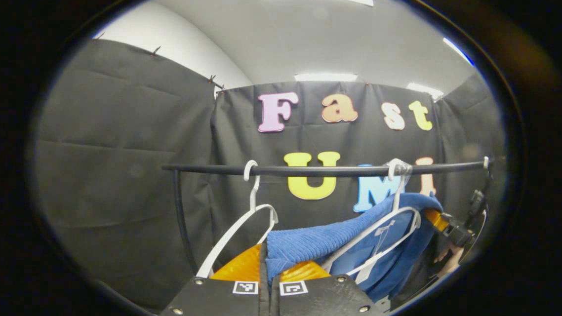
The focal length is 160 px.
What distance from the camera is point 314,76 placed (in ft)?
8.72

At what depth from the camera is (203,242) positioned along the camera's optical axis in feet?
2.78

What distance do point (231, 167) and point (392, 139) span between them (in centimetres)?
110.5

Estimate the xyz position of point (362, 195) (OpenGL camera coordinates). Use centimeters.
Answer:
(49.3, -24.9, -83.5)

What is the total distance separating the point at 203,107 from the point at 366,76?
9.402ft

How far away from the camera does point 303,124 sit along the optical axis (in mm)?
1040

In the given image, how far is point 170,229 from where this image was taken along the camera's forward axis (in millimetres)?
663

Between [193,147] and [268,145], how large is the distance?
1.721 ft

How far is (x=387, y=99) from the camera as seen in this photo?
956 mm

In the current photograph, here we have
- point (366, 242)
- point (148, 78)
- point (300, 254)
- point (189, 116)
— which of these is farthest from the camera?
point (189, 116)

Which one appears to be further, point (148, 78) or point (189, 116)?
point (189, 116)

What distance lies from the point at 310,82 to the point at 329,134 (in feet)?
1.65

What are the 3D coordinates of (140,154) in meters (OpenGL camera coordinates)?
(-0.728, 0.027, -0.575)

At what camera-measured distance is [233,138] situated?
3.673 ft

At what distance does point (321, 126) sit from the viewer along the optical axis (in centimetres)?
101.5

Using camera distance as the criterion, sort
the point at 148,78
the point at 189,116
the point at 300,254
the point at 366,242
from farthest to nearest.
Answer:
the point at 189,116
the point at 148,78
the point at 366,242
the point at 300,254

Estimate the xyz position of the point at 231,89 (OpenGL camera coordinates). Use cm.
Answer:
(-42.6, 69.7, -122.3)

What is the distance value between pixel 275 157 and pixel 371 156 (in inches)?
25.48

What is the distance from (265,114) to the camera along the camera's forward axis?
110.5 cm

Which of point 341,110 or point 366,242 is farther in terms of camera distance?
point 341,110

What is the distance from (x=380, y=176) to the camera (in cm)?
21.2

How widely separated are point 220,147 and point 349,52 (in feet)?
8.16
